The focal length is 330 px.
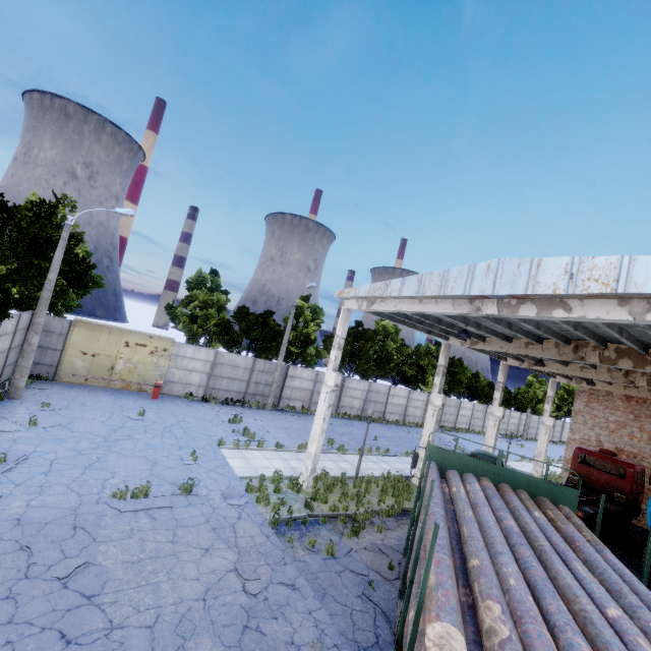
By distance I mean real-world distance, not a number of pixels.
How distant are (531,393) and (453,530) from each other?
197ft

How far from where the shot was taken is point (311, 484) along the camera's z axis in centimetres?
1323

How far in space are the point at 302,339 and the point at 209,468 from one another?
1809 cm

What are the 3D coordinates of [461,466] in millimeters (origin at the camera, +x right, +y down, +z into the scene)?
(3311, 3435, 7938)

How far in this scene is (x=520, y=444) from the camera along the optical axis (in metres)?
42.2

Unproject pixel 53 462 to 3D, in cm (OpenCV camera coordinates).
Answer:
(-887, 446, 1061)

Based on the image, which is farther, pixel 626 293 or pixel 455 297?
pixel 455 297

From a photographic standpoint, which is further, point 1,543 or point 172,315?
point 172,315

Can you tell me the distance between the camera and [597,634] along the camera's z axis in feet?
10.9

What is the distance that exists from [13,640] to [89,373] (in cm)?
1795

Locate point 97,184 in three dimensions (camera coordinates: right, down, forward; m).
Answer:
(-52.22, -32.22, 74.44)

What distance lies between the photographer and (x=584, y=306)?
677 centimetres

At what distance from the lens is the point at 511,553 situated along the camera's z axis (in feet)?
14.5

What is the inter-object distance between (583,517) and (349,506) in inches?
426

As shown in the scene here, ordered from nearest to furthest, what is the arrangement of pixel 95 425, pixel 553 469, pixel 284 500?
pixel 284 500 < pixel 95 425 < pixel 553 469

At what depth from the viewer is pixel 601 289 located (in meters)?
6.26

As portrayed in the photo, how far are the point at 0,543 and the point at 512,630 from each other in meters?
9.70

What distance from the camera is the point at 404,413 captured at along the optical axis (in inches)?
1380

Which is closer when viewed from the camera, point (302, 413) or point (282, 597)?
point (282, 597)

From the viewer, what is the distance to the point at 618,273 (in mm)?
6102

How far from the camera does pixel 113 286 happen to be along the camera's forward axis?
7919 cm

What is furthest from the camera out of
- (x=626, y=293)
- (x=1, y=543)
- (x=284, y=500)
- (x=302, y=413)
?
(x=302, y=413)

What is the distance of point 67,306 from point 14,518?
24.0 metres
